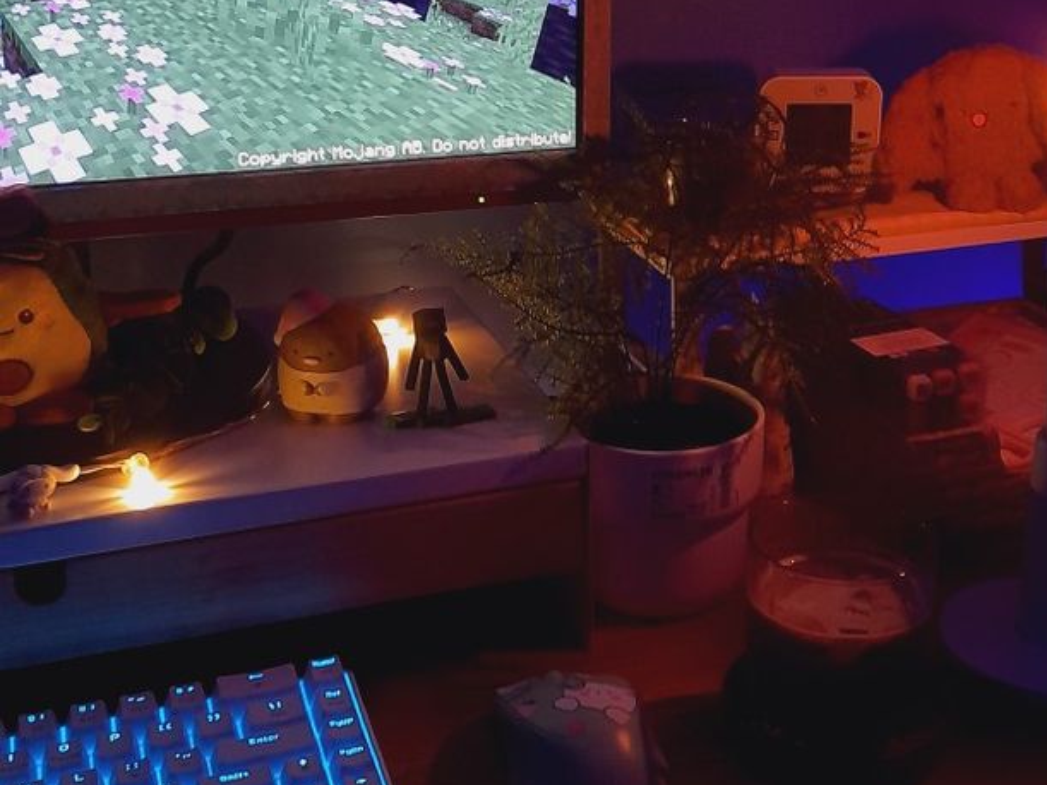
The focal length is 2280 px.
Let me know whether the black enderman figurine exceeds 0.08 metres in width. nope
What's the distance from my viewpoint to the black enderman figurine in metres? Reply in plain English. Approximately 1.32 metres.
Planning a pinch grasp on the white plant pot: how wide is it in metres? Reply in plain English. Probably around 0.10 metres.
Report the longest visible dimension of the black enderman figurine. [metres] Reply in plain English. Approximately 0.07 metres.
